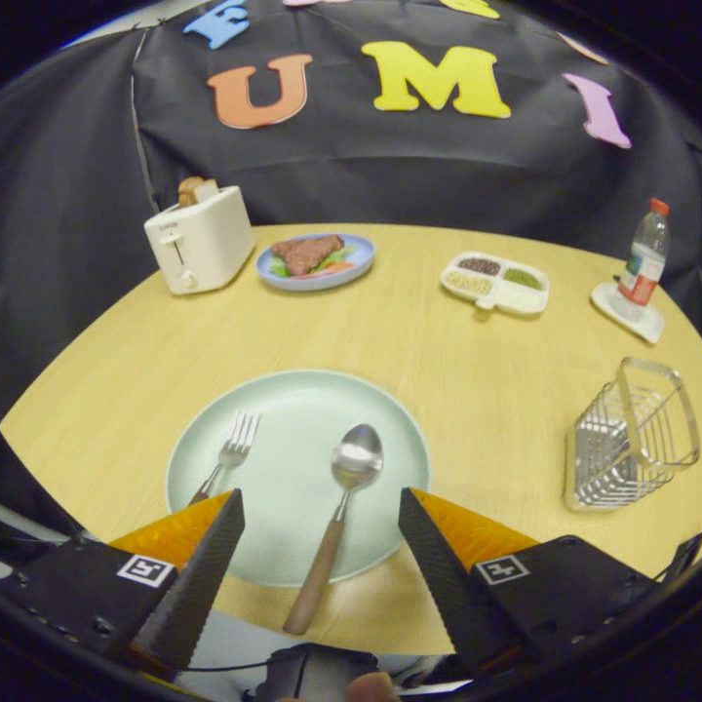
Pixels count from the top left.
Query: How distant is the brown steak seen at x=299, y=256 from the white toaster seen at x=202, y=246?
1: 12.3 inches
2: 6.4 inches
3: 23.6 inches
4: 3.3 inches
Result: 2
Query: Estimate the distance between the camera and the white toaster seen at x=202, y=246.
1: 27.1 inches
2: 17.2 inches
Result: 2
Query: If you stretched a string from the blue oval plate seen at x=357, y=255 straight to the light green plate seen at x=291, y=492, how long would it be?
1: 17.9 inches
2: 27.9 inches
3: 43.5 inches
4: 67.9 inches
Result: 1
